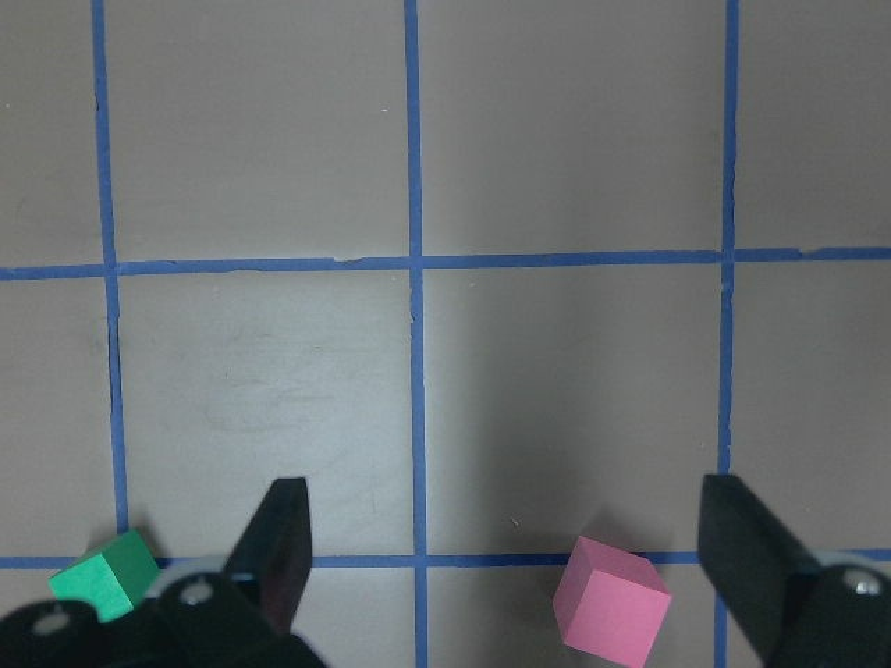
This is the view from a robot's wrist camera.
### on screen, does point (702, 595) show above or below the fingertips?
In the camera image, point (702, 595) is below the fingertips.

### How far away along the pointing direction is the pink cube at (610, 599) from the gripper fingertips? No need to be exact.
Counting only the direction the gripper points, the pink cube at (610, 599) is ahead of the jaw tips by 27 cm.

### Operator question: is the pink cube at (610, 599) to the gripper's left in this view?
nope

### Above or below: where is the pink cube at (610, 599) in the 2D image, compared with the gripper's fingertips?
The pink cube at (610, 599) appears below the gripper's fingertips in the 2D image.

